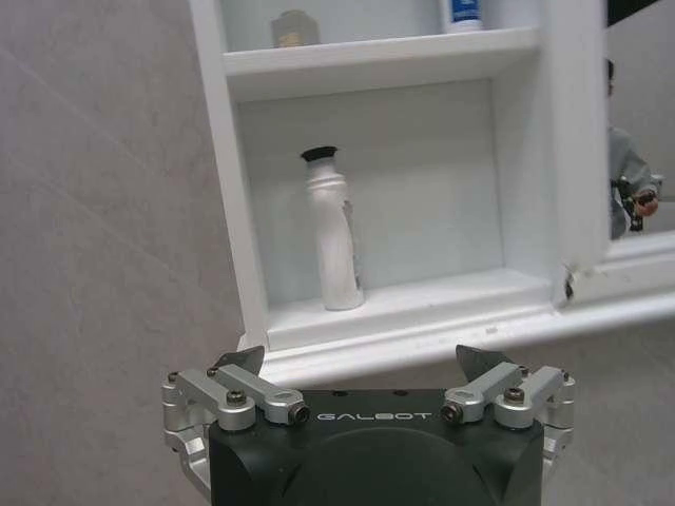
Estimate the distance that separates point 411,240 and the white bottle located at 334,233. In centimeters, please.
12.1cm.
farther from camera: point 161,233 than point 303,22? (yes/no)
Yes.
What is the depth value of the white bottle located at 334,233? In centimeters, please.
39.2cm.
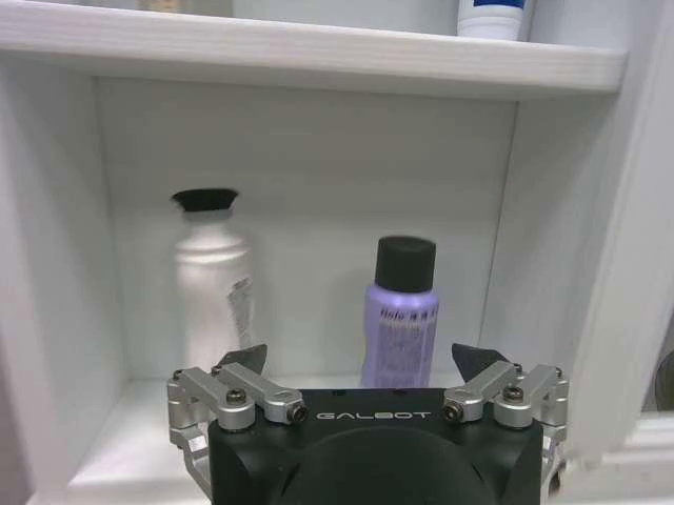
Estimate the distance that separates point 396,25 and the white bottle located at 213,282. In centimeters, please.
19.5cm.
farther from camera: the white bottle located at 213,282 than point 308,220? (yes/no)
No.
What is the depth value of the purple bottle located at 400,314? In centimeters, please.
22.4cm.
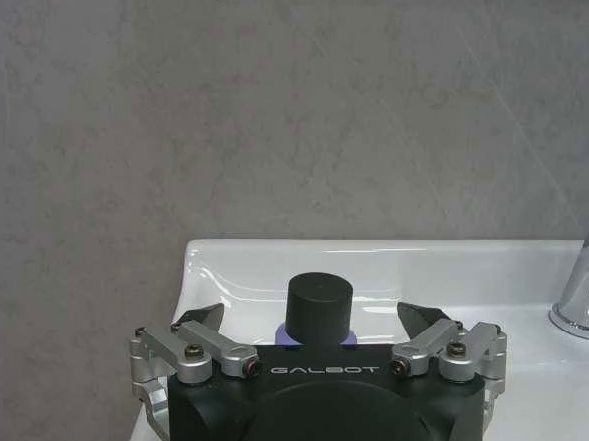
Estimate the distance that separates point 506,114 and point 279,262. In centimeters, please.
26.9cm.
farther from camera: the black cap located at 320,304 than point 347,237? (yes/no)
No.
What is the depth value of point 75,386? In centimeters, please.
44.7cm.
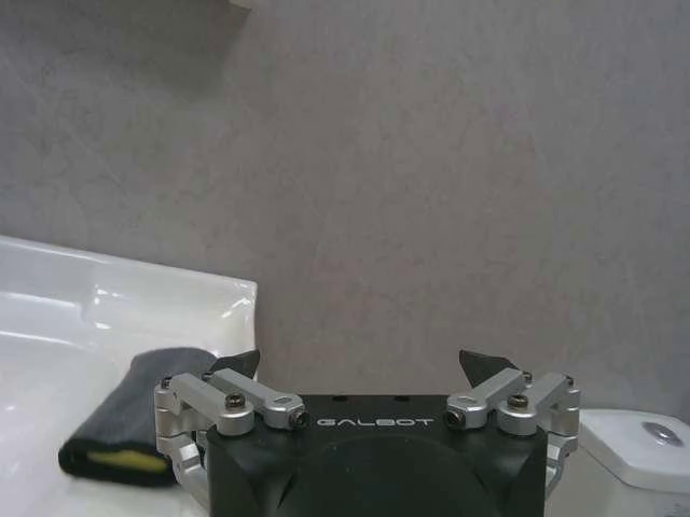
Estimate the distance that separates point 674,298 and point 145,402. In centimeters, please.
99.9cm.
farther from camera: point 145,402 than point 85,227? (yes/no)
No.
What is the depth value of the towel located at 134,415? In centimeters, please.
34.2cm.
